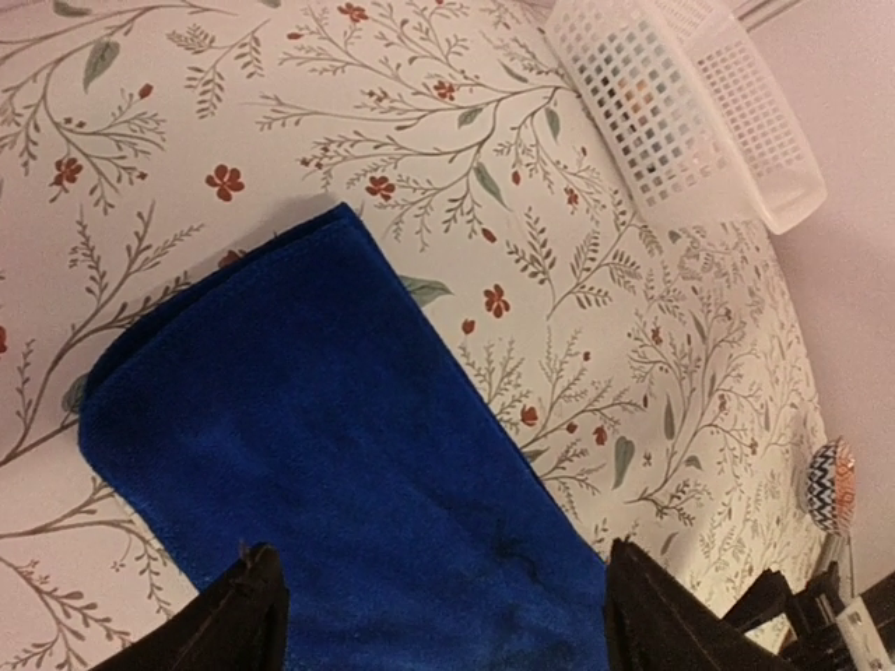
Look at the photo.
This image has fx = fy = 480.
- the basket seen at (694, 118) offset left or right of the jaws: Right by 15.5 cm
- the whole towel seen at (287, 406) lateral displacement from the jaws: Left by 5.8 cm
- the basket forward distance from tips along the approach axis: 22.0 cm
